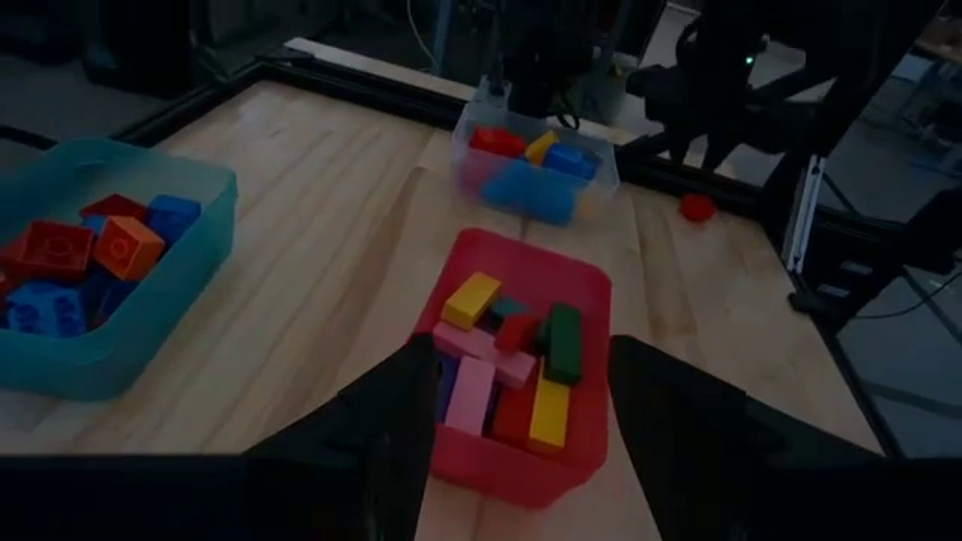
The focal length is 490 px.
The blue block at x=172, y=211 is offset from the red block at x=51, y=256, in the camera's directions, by 0.03 m to the right, 0.04 m up and 0.07 m forward.
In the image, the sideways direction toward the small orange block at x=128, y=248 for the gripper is left.
